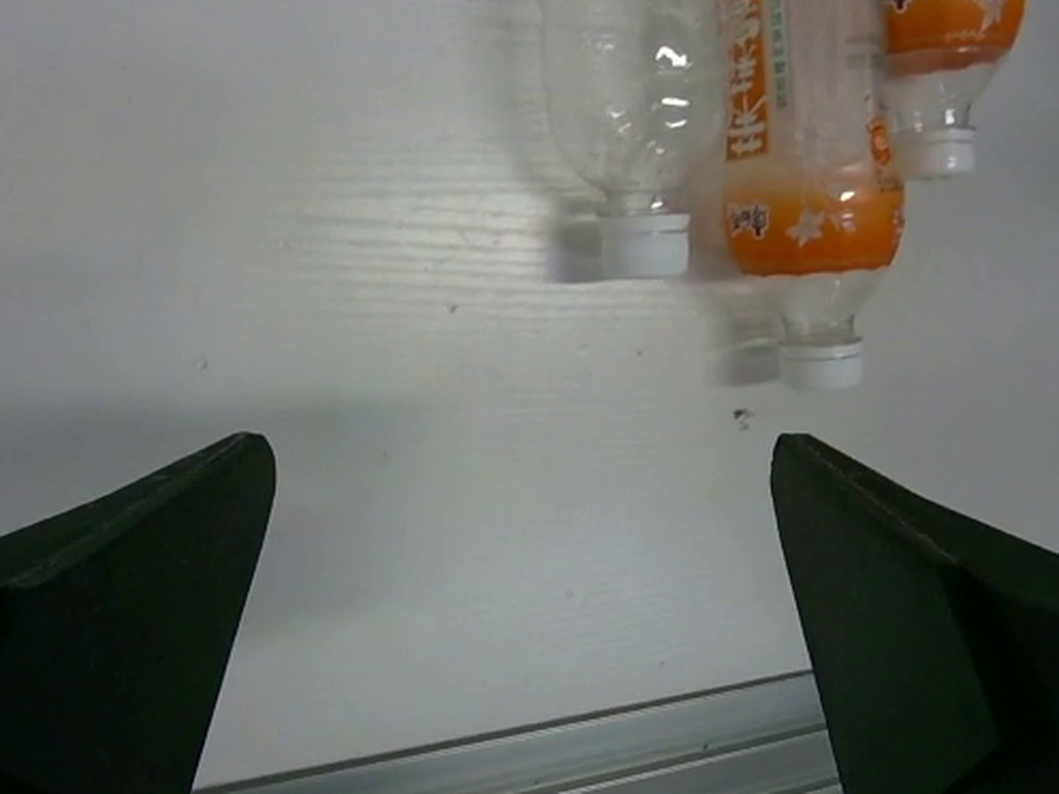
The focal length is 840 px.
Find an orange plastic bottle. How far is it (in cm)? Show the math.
Pixel: (810, 178)
Edges: (731, 112), (880, 112)
Apparent size = 880 − 731 = 149 px
Physical size ≈ 4.9 cm
Distance = focal length × physical size / apparent size = 840 × 4.9 / 149 = 27.6 cm
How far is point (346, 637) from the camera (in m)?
0.294
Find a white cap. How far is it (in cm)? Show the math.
Pixel: (643, 246)
Edges: (603, 246), (688, 246)
Apparent size = 688 − 603 = 85 px
Physical size ≈ 2.8 cm
Distance = focal length × physical size / apparent size = 840 × 2.8 / 85 = 27.7 cm
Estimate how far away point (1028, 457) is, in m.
0.397
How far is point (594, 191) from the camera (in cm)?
31.0
